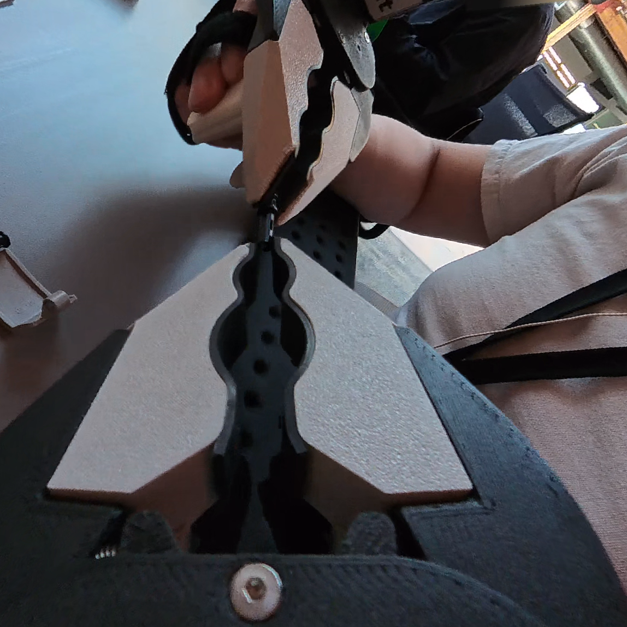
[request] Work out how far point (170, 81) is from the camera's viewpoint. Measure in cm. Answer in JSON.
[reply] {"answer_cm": 23.1}
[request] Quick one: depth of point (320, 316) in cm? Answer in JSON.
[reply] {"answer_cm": 10.0}
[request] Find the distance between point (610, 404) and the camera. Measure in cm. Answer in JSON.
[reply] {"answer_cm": 23.8}
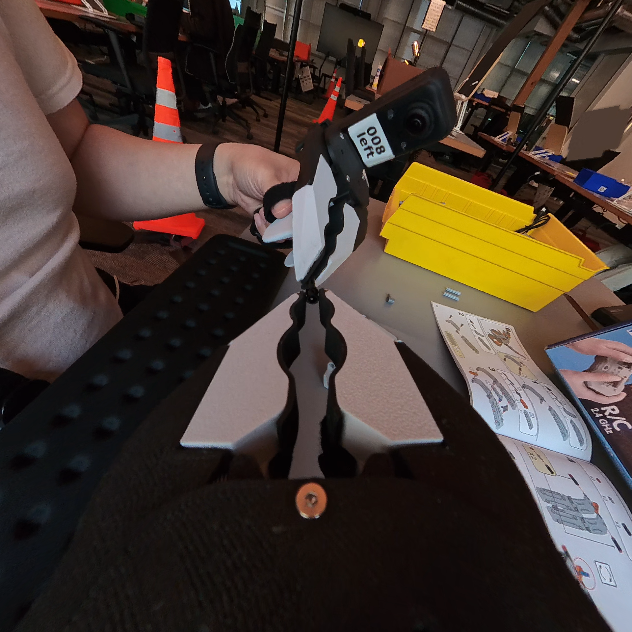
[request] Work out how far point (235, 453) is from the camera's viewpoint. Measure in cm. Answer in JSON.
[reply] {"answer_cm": 6.3}
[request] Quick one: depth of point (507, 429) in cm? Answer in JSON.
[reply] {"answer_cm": 24.2}
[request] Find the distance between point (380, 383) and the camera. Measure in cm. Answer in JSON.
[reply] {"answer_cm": 8.0}
